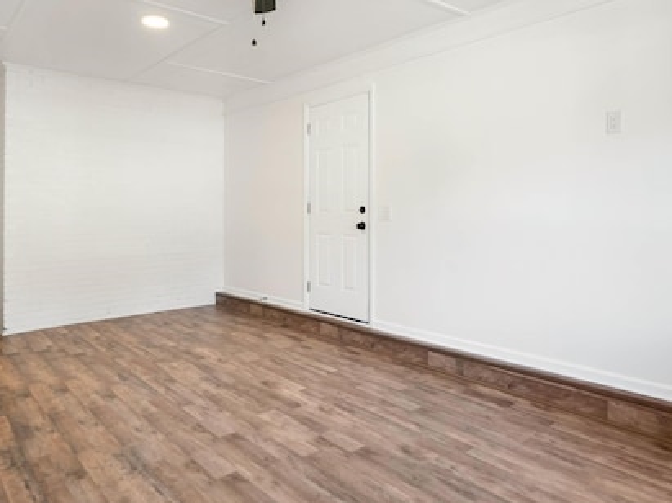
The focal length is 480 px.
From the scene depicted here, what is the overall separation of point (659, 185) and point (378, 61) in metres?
2.35

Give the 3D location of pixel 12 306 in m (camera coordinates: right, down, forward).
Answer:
(-3.11, 0.52, 4.52)

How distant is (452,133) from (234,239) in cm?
323

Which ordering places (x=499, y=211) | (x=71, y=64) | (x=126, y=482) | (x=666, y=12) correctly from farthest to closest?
1. (x=71, y=64)
2. (x=499, y=211)
3. (x=666, y=12)
4. (x=126, y=482)

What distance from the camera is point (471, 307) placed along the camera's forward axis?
360 centimetres

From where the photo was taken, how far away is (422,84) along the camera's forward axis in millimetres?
3775

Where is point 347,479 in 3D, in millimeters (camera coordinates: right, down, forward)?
(44, 1007, 2229)

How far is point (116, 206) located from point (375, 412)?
3751 mm

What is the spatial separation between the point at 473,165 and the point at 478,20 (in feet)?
3.39

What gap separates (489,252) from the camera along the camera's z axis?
11.4ft

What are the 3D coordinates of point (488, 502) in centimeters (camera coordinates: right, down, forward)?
(62, 102, 209)

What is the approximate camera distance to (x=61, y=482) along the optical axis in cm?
213

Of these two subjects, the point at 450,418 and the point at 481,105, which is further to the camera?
the point at 481,105

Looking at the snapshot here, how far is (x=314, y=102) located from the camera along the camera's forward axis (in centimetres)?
474

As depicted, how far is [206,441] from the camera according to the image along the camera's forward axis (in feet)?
8.31

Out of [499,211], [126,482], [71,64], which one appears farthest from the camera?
[71,64]

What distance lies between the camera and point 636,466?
2426 millimetres

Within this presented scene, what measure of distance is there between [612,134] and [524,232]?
79 centimetres

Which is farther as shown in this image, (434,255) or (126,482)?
(434,255)

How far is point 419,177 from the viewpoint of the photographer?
3.86 meters

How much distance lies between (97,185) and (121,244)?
0.69 meters

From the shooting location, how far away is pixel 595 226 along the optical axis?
2.96 metres

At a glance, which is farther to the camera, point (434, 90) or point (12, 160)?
point (12, 160)
